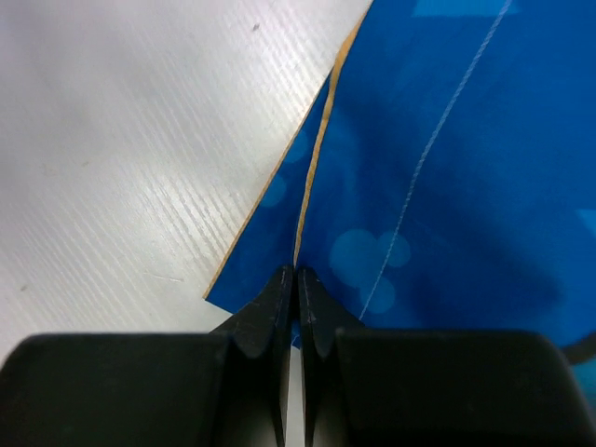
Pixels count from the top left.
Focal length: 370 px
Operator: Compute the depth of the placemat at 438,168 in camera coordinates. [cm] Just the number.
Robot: 13.8
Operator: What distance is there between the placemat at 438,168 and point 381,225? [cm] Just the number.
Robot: 3.1
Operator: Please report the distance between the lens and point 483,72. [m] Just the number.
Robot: 0.133
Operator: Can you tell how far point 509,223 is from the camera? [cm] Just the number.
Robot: 13.3
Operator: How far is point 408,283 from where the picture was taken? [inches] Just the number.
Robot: 5.9
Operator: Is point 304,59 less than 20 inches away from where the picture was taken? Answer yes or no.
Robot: Yes.
